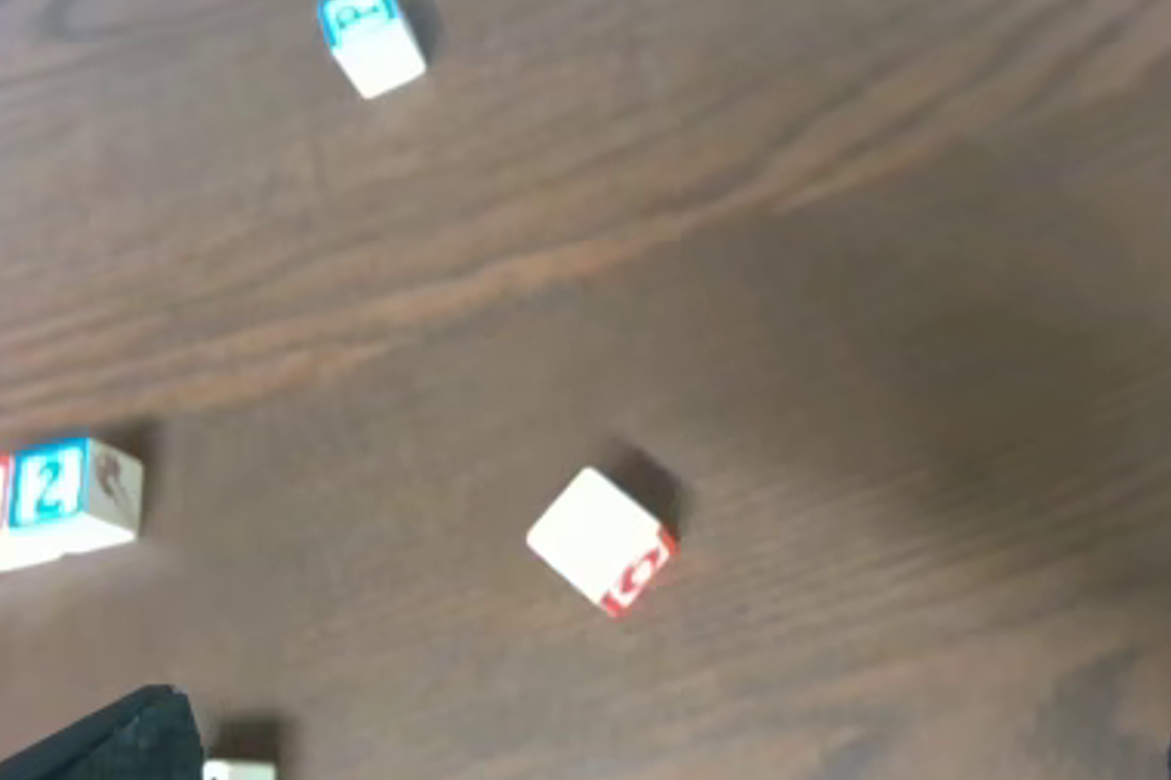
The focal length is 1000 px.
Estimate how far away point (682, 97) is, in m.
0.394
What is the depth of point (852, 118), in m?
0.375
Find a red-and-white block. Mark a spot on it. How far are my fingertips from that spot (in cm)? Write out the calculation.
Where the fingertips would meet: at (669, 764), depth ≈ 9.5 cm
Red-and-white block: at (602, 541), depth ≈ 29.8 cm
Ahead = object depth - fingertip depth = 29.8 - 9.5 = 20.3 cm
Right of the fingertips ≈ -2.1 cm
Down from the fingertips ≈ 0.8 cm
Straight-line distance = √(ahead² + right² + down²) = √(20.3² + (-2.1)² + 0.8²) = 20.4 cm
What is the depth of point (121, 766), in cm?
8.6
